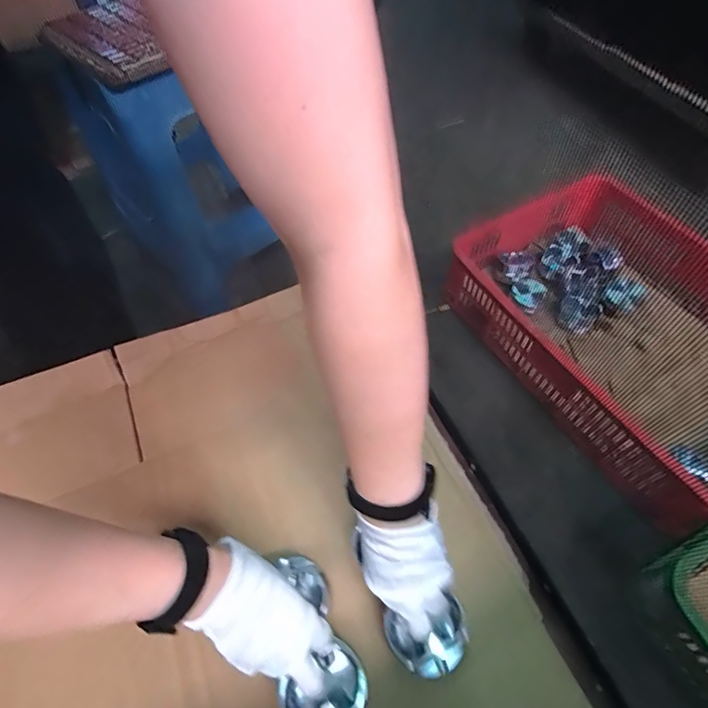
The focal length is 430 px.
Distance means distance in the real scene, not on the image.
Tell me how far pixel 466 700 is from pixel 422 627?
123 mm

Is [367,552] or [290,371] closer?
[367,552]

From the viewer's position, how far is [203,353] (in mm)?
622

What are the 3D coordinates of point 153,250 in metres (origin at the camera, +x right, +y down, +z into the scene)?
(-0.386, -0.200, 0.827)

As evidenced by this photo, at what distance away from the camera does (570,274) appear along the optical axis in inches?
34.58

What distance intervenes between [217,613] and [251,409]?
280mm

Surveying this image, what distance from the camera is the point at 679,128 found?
3.229ft

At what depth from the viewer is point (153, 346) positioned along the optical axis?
61.5cm

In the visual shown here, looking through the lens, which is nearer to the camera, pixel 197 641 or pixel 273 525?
pixel 197 641

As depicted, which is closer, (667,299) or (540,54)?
(667,299)

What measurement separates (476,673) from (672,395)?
619 millimetres

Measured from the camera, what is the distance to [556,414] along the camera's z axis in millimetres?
772

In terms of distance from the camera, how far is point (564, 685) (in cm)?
40.8

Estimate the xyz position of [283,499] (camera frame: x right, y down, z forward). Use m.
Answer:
(-0.086, 0.176, 0.518)

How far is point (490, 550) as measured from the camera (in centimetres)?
48.0

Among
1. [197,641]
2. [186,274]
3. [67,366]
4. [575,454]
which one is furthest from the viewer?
[186,274]

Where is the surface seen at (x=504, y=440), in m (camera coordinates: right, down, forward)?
(0.267, 0.154, 0.761)

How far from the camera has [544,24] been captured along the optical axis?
1.265m

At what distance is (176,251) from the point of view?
2.733 feet

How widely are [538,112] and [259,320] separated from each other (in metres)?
1.189

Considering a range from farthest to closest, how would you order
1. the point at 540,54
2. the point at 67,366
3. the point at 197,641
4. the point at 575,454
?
the point at 540,54 → the point at 575,454 → the point at 67,366 → the point at 197,641

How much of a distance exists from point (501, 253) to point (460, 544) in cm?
64.4

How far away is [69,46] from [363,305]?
0.728m
